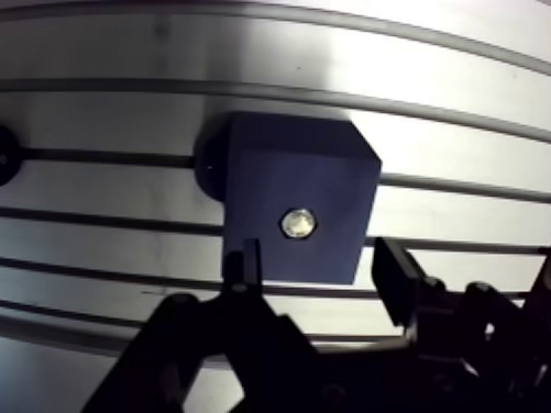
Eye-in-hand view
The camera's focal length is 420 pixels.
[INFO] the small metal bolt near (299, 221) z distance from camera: 20.9 cm
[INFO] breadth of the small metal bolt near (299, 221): 1.8 cm
